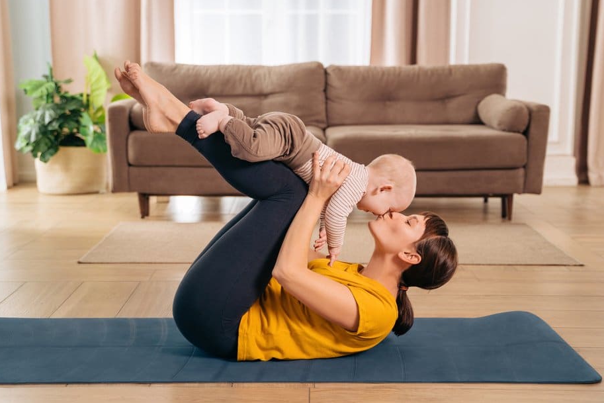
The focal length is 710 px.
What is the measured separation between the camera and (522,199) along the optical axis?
4667 mm

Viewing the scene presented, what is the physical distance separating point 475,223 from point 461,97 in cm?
99

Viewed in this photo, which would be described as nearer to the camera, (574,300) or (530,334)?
(530,334)

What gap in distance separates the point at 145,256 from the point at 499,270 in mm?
1537

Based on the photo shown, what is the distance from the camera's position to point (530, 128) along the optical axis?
389cm

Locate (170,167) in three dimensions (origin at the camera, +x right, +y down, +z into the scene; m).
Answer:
(-0.73, -0.19, 3.93)

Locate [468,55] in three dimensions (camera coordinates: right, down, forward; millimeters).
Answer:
(1215, -1070, 5160)

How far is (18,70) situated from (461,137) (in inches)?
130

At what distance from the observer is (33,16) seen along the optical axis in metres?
5.14

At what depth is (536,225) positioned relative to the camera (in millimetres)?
3868

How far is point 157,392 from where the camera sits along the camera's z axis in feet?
5.72

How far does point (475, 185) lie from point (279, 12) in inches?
85.6

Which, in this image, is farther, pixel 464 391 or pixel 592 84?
pixel 592 84

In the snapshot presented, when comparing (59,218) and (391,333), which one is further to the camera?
(59,218)

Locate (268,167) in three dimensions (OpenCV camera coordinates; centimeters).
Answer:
(-8, -9, 177)

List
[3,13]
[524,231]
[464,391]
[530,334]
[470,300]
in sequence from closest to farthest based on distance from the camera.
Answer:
[464,391] → [530,334] → [470,300] → [524,231] → [3,13]

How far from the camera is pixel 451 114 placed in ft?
14.6

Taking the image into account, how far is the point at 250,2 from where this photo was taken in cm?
521

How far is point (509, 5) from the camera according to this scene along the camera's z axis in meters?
5.10

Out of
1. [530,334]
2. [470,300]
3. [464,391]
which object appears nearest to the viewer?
[464,391]

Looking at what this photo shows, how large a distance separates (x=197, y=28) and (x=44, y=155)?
146 centimetres

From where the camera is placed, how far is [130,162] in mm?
3917

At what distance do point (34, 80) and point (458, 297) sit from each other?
3416mm
